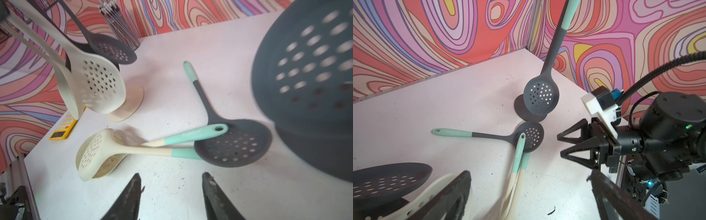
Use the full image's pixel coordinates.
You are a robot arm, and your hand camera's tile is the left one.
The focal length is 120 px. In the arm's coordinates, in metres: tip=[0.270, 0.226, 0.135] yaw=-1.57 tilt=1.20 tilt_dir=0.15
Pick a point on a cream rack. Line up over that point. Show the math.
Cream rack: at (130, 103)
Where the gripper would land: (202, 201)
Gap right in the picture ≈ -0.185 m
Gap up in the picture ≈ 0.243 m
Picture right, in the arm's axes = (cos(yaw), sin(yaw)) = (cos(-1.57), sin(-1.57)) = (0.001, -1.000)
Picture up, in the arm's axes = (-sin(yaw), cos(yaw)) = (1.000, 0.001)
Move = gap right × picture right + gap up × picture up = -0.185 × (0.001, -1.000) + 0.243 × (1.000, 0.001) = (0.243, 0.185) m
Goal = tip + move = (0.270, 0.226) + (0.243, 0.185) = (0.513, 0.411) m
Distance to move = √(0.243² + 0.185²) = 0.305 m
Already lined up (within 0.02 m)? 0.305 ≥ 0.02, so no
